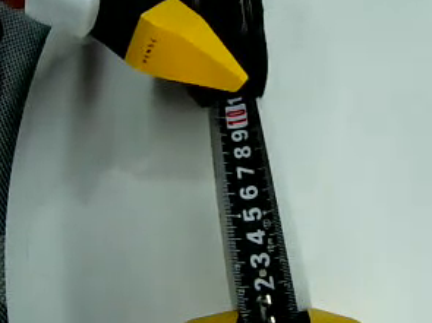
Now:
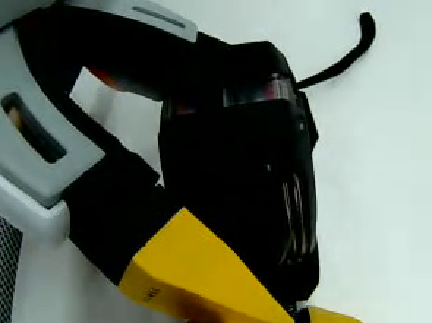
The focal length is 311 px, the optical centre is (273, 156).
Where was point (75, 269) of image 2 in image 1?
[71, 114]
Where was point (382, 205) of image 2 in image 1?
[329, 40]
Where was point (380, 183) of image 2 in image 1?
[327, 26]
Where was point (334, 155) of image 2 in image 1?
[290, 8]
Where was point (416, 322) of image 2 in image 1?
[360, 125]
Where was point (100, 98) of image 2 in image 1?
out of view
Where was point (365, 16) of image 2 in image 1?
out of view
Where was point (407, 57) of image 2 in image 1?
out of view
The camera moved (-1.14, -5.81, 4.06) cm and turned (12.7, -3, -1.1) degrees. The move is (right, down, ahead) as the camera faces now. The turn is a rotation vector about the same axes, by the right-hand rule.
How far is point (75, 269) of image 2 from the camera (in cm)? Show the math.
Match in image 1: (71, 114)
Lens distortion: too large to triangulate
Depth by eye: about 14.9 cm
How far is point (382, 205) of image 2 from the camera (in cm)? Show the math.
Match in image 1: (329, 40)
Lens distortion: too large to triangulate
Depth by eye: about 15.8 cm
